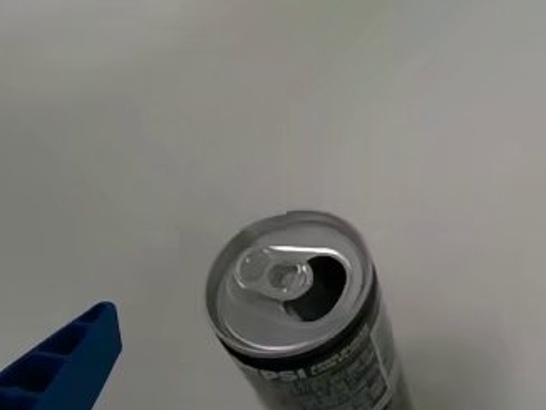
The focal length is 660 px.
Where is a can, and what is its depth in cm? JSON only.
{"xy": [314, 350], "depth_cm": 18.1}
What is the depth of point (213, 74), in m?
0.471
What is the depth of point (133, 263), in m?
0.348
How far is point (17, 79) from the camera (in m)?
0.515
